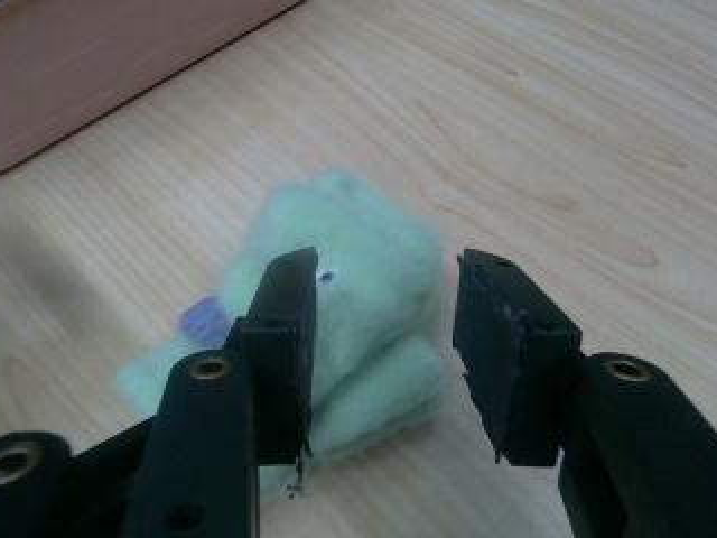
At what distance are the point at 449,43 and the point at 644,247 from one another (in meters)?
0.161

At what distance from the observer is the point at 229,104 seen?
0.259m

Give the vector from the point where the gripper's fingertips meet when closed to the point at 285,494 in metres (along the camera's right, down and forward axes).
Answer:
(-0.029, 0.068, 0.047)

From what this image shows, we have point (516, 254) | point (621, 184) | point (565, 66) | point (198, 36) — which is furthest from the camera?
point (565, 66)

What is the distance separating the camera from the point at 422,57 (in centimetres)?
28.5

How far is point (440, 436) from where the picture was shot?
17.7 cm

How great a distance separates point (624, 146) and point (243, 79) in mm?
206

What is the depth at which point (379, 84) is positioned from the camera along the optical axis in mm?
271

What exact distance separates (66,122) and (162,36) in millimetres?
65

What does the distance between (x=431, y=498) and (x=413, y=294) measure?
0.238 feet

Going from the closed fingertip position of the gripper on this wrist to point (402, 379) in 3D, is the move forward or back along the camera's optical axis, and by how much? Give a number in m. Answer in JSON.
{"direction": "forward", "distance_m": 0.033}

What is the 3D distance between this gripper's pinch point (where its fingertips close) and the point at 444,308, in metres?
0.095

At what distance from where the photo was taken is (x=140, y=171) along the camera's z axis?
234mm

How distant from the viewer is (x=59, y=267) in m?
0.205

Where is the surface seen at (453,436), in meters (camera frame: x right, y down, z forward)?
(0.034, 0.060, 0.177)

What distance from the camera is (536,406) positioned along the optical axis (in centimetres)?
7.1

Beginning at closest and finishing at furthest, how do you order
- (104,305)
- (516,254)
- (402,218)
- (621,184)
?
(402,218), (104,305), (516,254), (621,184)

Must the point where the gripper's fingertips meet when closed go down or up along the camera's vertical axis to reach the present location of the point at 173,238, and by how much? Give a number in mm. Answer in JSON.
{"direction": "up", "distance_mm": 20}

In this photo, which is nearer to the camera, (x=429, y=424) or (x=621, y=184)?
(x=429, y=424)

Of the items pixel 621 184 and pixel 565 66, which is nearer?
pixel 621 184

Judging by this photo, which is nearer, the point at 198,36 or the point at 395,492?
the point at 395,492

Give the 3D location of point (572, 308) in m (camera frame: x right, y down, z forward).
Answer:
(0.089, 0.016, 0.205)

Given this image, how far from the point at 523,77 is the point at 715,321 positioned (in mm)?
159

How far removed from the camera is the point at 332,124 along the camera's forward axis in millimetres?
254

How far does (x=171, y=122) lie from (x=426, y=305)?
0.178 metres

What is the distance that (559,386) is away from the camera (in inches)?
2.74

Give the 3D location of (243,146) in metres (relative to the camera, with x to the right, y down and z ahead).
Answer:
(-0.059, -0.062, 0.244)
